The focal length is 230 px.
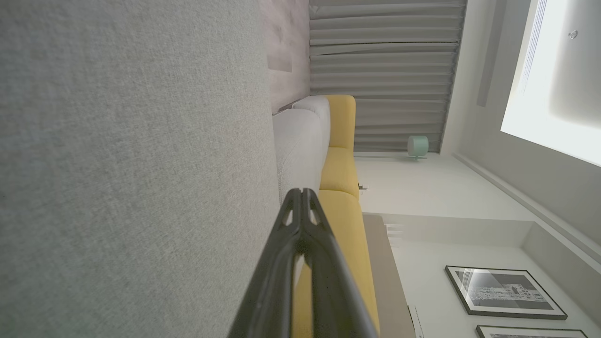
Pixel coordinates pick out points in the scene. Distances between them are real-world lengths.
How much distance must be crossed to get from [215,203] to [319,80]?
3619mm

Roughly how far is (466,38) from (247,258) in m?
3.949

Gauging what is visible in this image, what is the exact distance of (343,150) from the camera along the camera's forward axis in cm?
275.2

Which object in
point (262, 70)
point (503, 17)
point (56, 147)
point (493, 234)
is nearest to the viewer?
point (56, 147)

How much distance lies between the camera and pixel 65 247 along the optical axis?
0.307ft

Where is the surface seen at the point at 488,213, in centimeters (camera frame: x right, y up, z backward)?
(165.4, -30.4, -195.9)

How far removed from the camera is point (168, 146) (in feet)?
0.483

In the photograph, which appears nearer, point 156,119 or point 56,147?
point 56,147

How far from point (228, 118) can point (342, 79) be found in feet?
11.691

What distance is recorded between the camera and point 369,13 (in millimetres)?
3022

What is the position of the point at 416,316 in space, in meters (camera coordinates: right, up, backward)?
(0.614, -0.729, -1.186)

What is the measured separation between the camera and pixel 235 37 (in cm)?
23.9

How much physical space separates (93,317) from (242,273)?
15.9cm

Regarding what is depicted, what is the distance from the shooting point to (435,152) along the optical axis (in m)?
3.617

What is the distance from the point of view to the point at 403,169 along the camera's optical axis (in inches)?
117.66

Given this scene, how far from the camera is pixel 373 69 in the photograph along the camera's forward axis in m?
3.290

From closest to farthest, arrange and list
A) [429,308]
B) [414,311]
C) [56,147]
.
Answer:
[56,147], [414,311], [429,308]

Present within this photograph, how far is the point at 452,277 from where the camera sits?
1.628 metres

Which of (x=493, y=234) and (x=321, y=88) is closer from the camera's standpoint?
(x=493, y=234)

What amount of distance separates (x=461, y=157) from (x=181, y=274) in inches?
156.18

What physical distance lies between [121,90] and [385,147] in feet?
12.818

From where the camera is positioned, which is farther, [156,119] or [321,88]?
[321,88]

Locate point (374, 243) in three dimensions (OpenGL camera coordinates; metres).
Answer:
(0.547, -0.471, -1.673)
